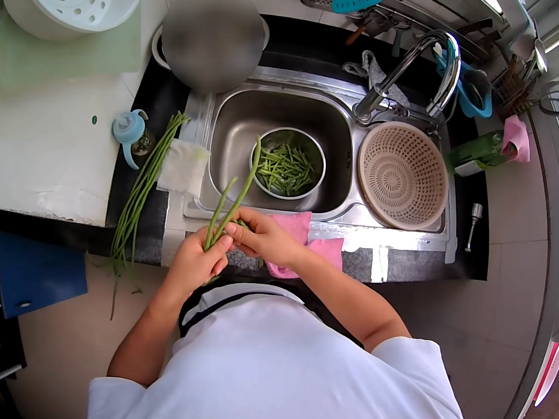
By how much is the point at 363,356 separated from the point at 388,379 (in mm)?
42

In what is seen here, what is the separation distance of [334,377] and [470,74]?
2.299 feet

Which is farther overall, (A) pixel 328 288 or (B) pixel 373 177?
(B) pixel 373 177

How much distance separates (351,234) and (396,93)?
1.484 ft

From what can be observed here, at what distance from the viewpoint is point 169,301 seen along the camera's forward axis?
0.296 metres

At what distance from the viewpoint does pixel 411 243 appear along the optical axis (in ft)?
1.932

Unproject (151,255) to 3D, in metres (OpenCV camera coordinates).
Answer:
(-0.277, 0.099, 0.487)

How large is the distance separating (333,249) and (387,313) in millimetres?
228

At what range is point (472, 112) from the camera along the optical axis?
440 mm

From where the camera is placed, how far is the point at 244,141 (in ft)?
2.445

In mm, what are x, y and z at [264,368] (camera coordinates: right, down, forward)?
(-12, 150, 201)

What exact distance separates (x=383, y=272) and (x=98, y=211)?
0.650 m

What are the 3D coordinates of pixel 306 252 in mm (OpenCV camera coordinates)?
(40, 63, 362)

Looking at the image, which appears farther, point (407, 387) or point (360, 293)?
point (360, 293)

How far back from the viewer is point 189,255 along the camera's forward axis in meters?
0.319

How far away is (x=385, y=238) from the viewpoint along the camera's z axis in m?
0.578

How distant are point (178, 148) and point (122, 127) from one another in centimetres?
14.2

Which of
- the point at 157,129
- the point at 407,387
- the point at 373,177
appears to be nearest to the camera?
the point at 407,387

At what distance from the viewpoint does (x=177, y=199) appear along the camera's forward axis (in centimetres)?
50.6

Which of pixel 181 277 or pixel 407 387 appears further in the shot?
pixel 181 277

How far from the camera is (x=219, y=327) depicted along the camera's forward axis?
27.9 cm

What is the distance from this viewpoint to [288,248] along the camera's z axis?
0.352m

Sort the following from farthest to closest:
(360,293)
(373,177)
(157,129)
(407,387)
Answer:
(373,177), (157,129), (360,293), (407,387)
